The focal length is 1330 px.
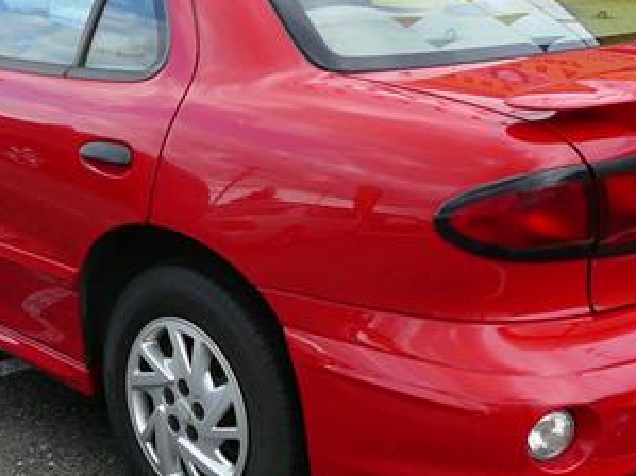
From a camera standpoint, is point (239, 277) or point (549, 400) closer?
point (549, 400)

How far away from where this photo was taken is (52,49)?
134 inches

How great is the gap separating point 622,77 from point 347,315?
0.75 m

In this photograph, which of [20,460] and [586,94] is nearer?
[586,94]

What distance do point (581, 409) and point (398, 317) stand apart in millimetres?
383

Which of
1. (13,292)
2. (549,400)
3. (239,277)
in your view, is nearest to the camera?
(549,400)

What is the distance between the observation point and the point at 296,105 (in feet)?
9.12

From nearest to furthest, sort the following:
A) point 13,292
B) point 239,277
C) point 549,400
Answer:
1. point 549,400
2. point 239,277
3. point 13,292

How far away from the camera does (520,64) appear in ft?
9.60

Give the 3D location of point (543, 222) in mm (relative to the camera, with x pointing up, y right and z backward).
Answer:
(30, 420, -2489)

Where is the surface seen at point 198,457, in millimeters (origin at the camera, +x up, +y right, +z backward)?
(-504, -273, -3047)

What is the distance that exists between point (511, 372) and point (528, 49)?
0.90m

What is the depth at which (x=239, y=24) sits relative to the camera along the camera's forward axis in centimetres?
297

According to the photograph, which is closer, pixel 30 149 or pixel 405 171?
pixel 405 171

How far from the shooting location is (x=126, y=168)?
3041 millimetres

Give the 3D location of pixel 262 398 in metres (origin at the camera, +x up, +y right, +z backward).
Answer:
(-0.34, -0.12, -2.82)

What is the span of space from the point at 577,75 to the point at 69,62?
1.29m

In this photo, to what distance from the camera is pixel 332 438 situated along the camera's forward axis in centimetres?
272

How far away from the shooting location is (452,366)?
2.52m

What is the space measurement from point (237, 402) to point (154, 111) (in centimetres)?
69

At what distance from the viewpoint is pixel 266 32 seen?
293 centimetres

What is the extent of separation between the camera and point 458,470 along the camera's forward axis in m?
2.55

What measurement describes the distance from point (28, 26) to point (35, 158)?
44 centimetres
